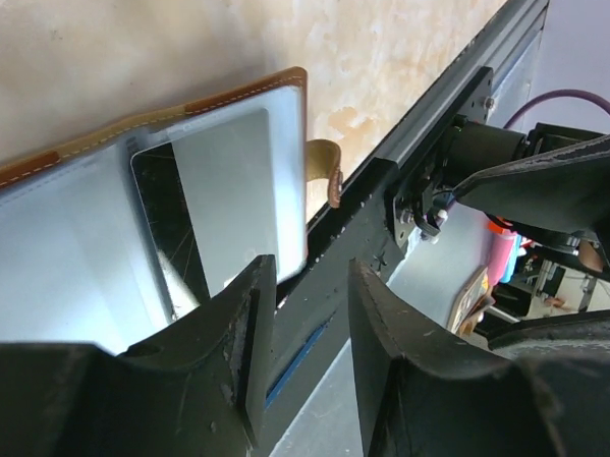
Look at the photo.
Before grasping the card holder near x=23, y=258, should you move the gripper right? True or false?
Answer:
False
